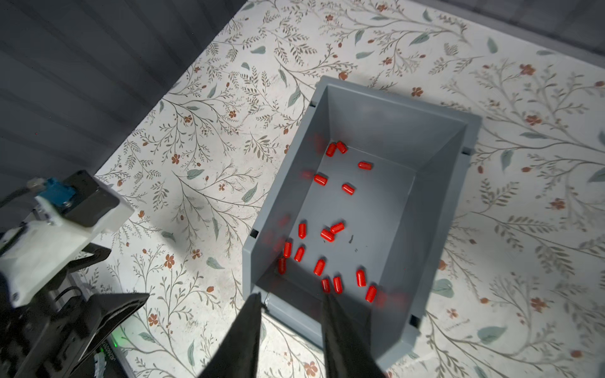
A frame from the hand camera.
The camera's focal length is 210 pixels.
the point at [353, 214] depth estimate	11.6 in
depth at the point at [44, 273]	6.3 in
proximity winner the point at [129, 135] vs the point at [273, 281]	the point at [273, 281]
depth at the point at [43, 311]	6.5 in
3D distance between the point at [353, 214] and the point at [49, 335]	12.3 in
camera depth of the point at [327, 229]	11.6 in
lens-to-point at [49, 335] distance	6.5 in
